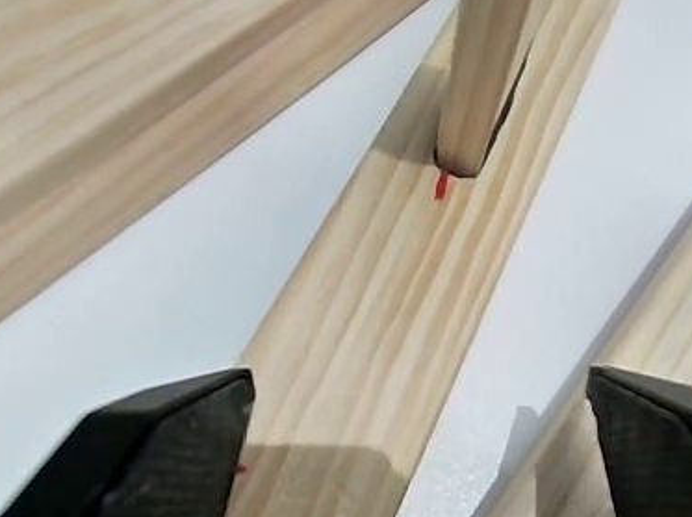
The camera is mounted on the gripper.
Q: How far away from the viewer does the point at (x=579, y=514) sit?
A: I'd estimate 9.5cm.
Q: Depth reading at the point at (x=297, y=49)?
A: I'd say 16.1cm.
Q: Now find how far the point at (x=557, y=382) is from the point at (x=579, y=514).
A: The distance is about 3.1cm.
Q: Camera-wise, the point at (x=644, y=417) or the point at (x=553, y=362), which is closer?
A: The point at (x=644, y=417) is nearer.
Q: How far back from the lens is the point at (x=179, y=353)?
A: 12.9cm.
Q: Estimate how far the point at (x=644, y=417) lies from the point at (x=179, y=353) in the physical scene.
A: Roughly 9.7cm in a straight line.
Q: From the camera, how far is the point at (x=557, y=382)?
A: 11.8cm, roughly.
